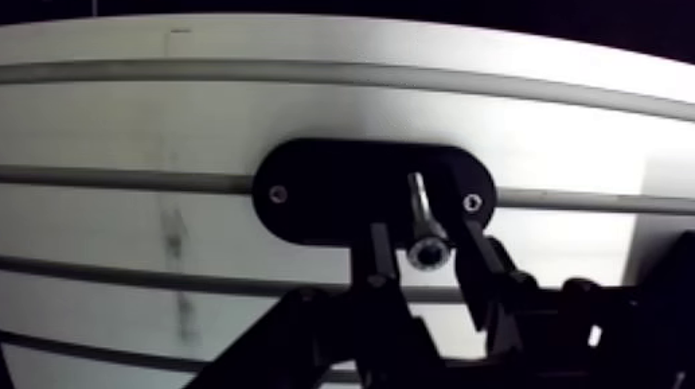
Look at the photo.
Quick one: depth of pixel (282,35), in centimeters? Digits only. 20.5
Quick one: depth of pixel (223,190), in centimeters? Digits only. 22.7
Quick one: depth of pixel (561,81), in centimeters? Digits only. 21.2
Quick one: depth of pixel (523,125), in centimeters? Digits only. 21.8
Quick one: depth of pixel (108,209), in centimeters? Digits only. 22.4
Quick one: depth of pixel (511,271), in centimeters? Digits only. 14.4
